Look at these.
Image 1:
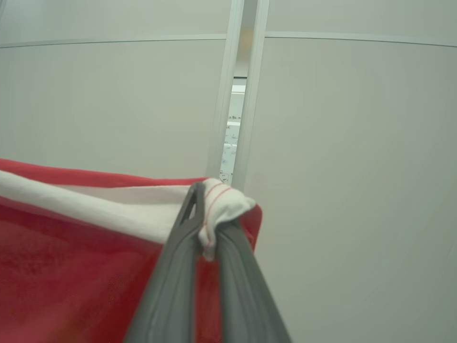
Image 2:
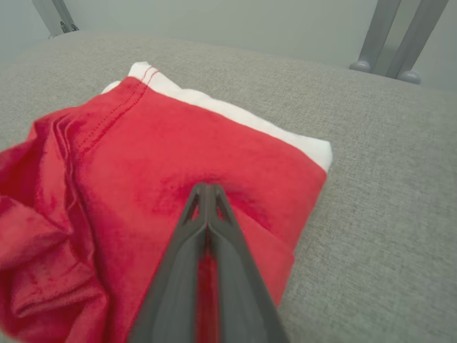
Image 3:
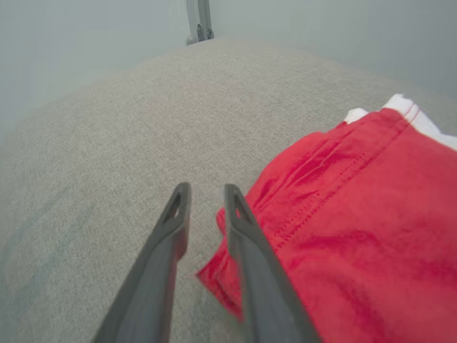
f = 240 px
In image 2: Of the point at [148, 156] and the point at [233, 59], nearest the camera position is the point at [148, 156].
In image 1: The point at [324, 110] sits 24.3 in from the camera.
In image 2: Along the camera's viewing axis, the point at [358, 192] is 5.9 in out.
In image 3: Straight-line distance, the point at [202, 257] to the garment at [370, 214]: 3.8 in.
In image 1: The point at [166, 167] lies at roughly 25.3 in from the camera.
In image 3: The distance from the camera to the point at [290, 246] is 4.6 in.
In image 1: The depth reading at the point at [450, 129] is 22.9 in.
